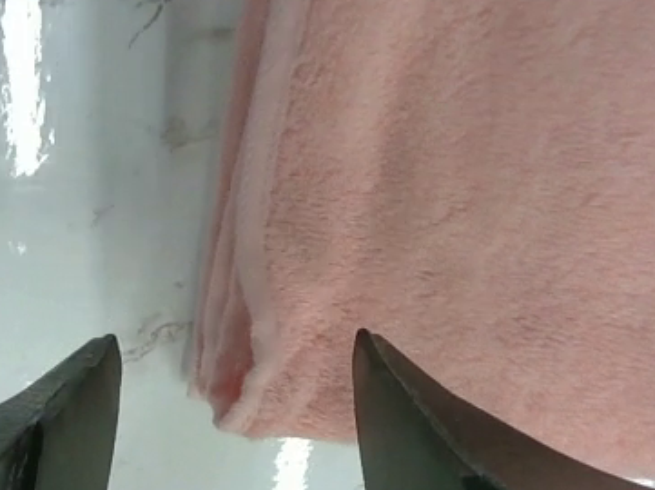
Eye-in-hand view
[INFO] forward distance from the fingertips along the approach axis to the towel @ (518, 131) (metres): 0.041
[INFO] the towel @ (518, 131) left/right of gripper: right
